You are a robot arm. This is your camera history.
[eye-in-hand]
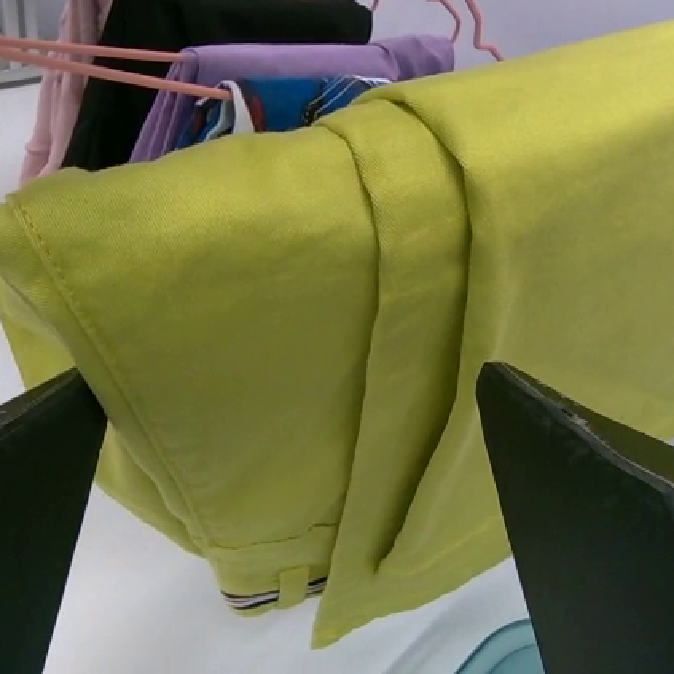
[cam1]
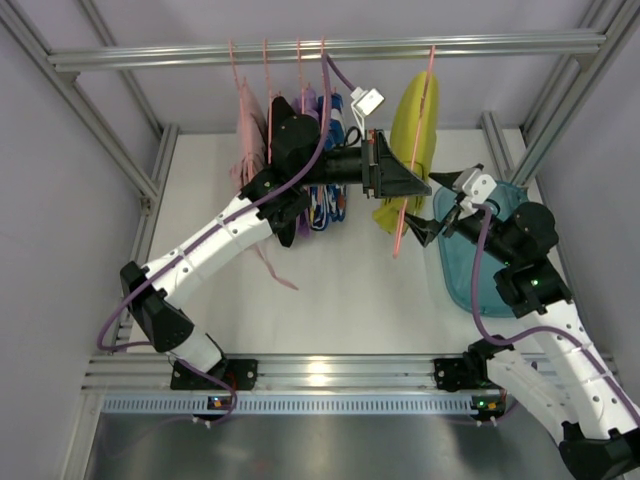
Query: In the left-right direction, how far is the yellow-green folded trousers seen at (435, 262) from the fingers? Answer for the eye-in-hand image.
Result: right by 3.3 cm
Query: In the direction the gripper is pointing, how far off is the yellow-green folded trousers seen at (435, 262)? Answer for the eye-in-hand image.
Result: 1.7 cm
